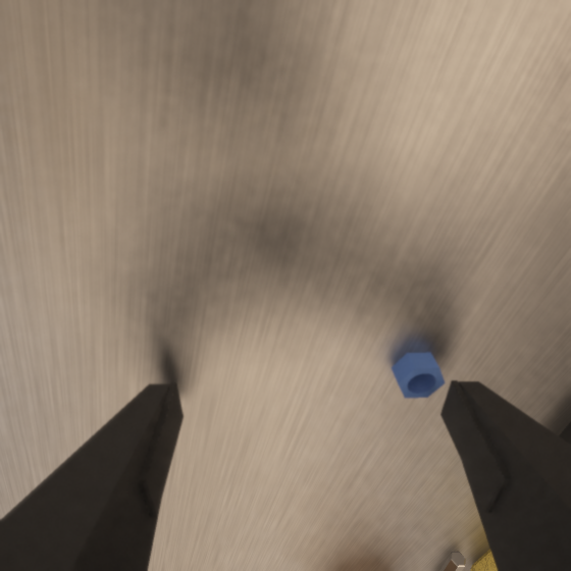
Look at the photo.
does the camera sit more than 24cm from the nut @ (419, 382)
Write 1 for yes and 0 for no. 0
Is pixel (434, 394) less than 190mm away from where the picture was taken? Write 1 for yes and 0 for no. 1
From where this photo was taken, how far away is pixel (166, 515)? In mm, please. About 156mm
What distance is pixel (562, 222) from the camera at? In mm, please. About 92mm
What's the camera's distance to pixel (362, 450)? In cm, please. About 14.0cm
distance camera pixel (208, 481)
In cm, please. About 14.4cm
